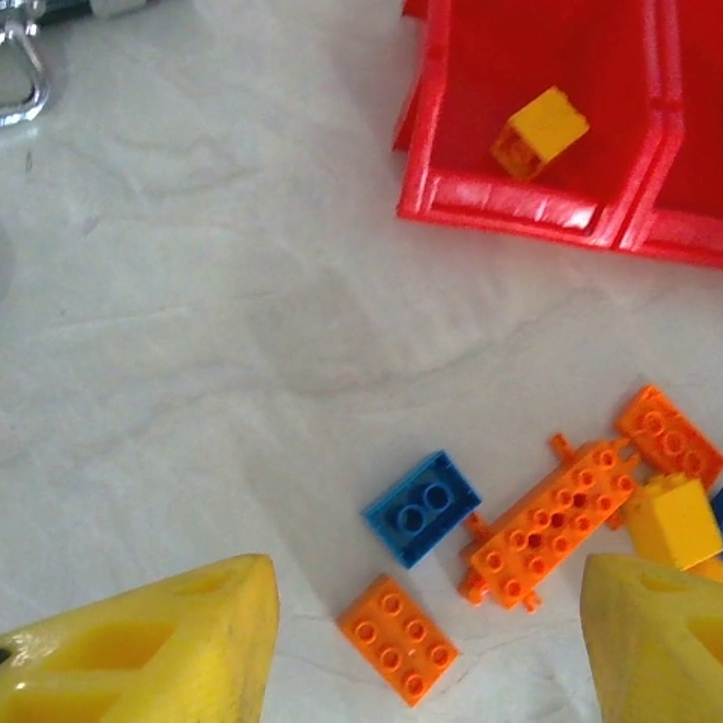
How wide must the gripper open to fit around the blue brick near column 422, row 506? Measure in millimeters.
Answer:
33 millimeters
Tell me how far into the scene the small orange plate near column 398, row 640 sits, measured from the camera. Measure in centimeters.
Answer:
26.1 centimeters
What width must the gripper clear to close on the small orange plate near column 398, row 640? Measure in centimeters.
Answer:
3.1 centimeters
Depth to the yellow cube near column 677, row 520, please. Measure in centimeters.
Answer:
29.7 centimeters
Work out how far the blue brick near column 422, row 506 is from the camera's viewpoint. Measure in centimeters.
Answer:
27.8 centimeters
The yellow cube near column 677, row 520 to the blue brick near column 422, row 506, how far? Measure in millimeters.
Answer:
131 millimeters
